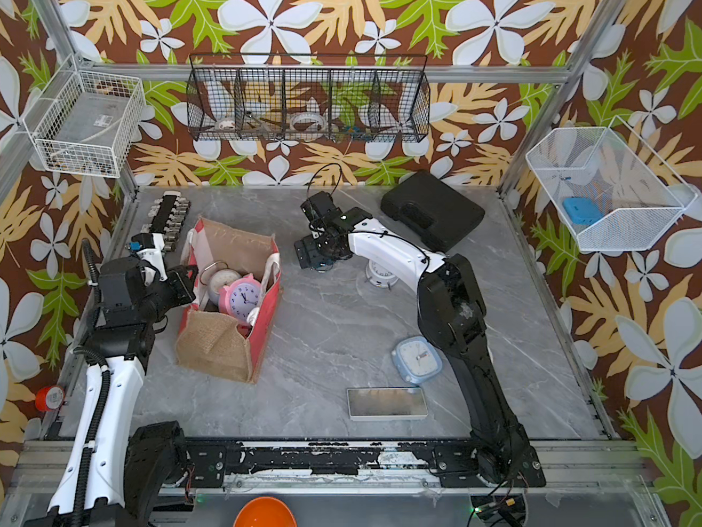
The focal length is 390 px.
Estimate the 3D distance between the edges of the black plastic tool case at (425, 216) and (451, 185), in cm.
13.7
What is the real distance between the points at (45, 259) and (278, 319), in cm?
53.5
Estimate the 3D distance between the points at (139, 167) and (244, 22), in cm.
57.3
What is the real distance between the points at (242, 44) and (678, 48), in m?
0.84
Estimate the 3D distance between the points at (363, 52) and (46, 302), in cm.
90.8
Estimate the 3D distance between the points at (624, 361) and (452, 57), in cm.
75.7
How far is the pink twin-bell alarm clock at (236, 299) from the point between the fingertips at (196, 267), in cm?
11.7
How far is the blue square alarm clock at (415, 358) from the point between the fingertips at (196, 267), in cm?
51.1
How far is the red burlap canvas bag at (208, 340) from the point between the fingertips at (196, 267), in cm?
14.5
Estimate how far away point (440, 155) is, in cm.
116.6
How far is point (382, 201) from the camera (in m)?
1.14
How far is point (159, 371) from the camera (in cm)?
87.2
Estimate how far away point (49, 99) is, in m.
0.83
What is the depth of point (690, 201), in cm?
65.5
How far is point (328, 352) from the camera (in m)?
0.90
